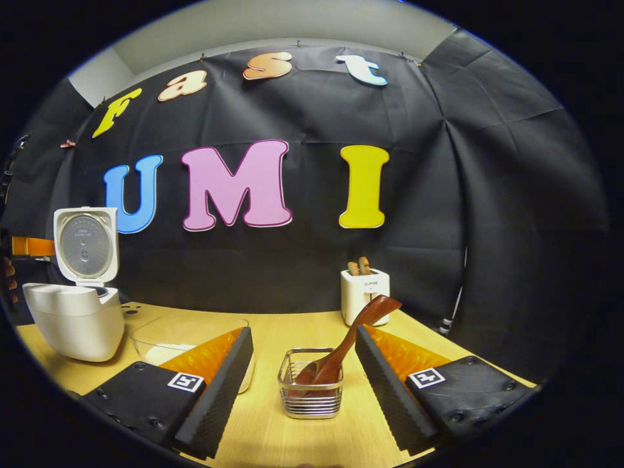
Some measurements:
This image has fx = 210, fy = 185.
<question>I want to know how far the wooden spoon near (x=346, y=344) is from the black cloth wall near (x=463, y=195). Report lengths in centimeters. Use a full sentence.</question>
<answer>The wooden spoon near (x=346, y=344) and the black cloth wall near (x=463, y=195) are 72.9cm apart.</answer>
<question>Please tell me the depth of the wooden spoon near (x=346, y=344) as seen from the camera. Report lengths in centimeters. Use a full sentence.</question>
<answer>From where the picture was taken, the wooden spoon near (x=346, y=344) is about 19.9cm away.</answer>
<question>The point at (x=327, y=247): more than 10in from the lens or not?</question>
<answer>Yes</answer>
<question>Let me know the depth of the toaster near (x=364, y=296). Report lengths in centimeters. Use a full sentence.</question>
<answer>The distance between the lens and the toaster near (x=364, y=296) is 52.1cm.</answer>
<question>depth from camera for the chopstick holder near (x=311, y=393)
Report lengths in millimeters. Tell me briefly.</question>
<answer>The depth of the chopstick holder near (x=311, y=393) is 180mm.</answer>
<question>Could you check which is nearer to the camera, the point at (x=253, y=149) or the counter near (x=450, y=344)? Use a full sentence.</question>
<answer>Comparing the point at (x=253, y=149) with the counter near (x=450, y=344), the nearer to the camera is the counter near (x=450, y=344).</answer>
